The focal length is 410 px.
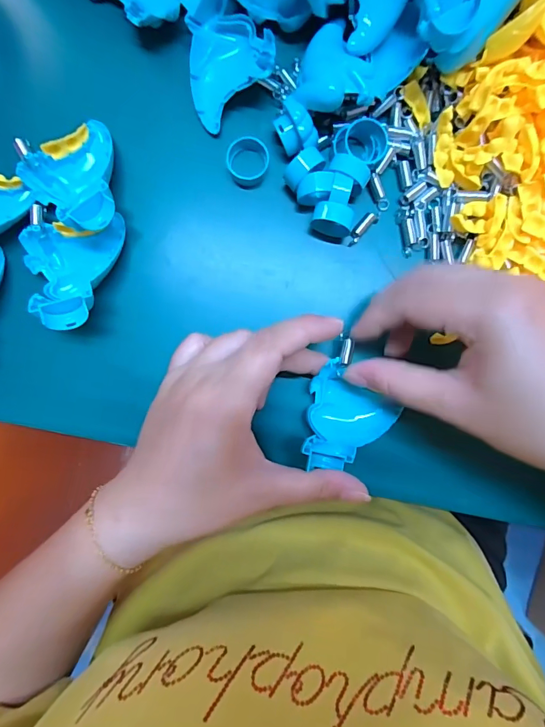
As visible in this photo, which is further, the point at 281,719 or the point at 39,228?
the point at 39,228

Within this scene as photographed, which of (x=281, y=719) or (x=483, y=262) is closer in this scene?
(x=281, y=719)

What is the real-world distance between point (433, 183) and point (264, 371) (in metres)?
0.160

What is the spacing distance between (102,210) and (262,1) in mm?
160

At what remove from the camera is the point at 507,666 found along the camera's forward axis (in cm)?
27.5

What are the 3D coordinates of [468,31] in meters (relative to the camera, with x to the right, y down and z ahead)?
(0.097, -0.165, 0.205)

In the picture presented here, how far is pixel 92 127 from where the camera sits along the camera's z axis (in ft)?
0.818

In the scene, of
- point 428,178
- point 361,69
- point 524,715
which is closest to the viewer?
point 524,715

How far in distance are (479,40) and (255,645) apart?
0.328 m

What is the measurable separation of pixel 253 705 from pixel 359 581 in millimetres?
105

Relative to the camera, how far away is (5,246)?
0.257m

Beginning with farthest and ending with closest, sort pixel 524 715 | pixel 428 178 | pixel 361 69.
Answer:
pixel 428 178
pixel 361 69
pixel 524 715

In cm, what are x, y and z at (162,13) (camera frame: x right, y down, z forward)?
(-6.3, -20.1, 23.6)

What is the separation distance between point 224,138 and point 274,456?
205 mm

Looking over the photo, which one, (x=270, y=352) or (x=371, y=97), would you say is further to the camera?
(x=371, y=97)

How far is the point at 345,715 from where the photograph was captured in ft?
0.622

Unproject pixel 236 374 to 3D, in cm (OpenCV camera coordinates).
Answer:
(-1.8, 0.5, 20.5)

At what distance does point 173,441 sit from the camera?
0.208 m

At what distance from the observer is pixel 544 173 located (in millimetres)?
233

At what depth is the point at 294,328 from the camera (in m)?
0.202

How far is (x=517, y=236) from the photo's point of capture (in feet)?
0.789

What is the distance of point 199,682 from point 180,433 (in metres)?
0.111

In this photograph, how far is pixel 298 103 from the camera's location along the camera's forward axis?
233 millimetres
